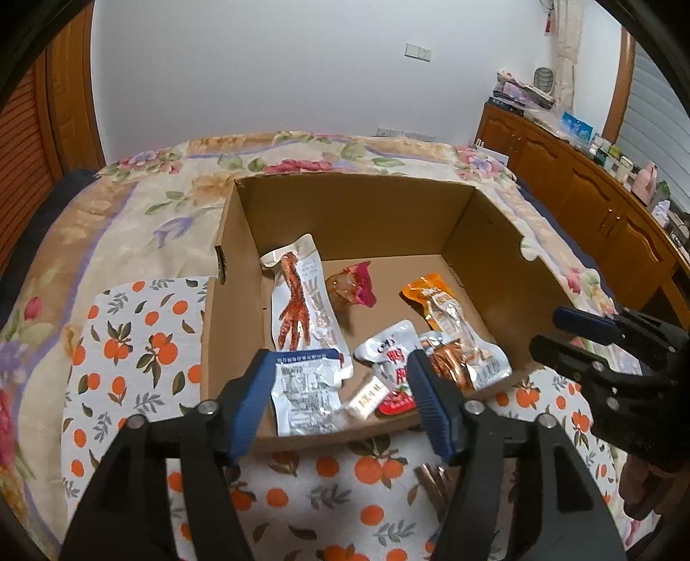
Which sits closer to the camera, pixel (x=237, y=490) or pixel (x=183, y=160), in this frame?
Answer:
pixel (x=237, y=490)
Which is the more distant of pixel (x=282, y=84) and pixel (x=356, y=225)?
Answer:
pixel (x=282, y=84)
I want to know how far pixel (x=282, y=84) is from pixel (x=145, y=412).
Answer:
roughly 1.573 meters
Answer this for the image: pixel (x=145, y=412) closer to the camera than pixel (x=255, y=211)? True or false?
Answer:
true
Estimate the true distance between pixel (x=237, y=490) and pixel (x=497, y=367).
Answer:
roughly 0.296 meters
